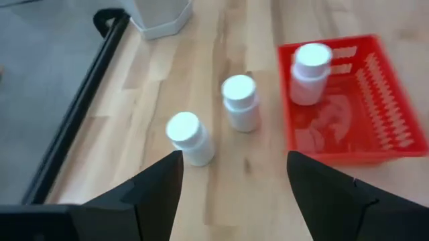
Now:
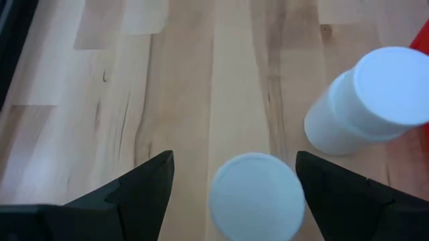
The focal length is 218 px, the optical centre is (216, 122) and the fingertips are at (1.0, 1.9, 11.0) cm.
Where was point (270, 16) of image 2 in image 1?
[221, 67]
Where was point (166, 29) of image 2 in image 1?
[169, 78]
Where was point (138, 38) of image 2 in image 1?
[154, 83]
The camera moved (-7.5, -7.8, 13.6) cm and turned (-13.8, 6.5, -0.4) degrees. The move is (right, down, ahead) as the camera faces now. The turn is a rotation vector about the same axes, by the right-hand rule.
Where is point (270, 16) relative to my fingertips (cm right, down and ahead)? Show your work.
Match in image 1: (221, 67)
Lens distortion: small
Without the rotation = (221, 67) rotated by (13.8, -6.5, 0.4) degrees = (196, 6)
Shift in x = 196 - 270 = -74 px
Pixels from centre = 196 - 216 = -20 px
Depth = (focal length * move right - pixels from centre * move ahead) / shift = (218 * (-7.5) - (-20) * 13.6) / (-74) = (-1635 - (-272)) / (-74) = -1363 / (-74) = 18.4 cm
Right of the camera = (x - centre x) * depth / focal length = (270 - 216) * 18.4 / 218 = 4.6 cm
Down from the camera = (y - centre y) * depth / focal length = (16 - 122) * 18.4 / 218 = -8.9 cm
From the fingertips = (right, down, depth) - fingertips = (4.6, -8.9, 18.4) - (1.0, 1.9, 11.0) = (3.6, -10.8, 7.4) cm
Between the fingers? no
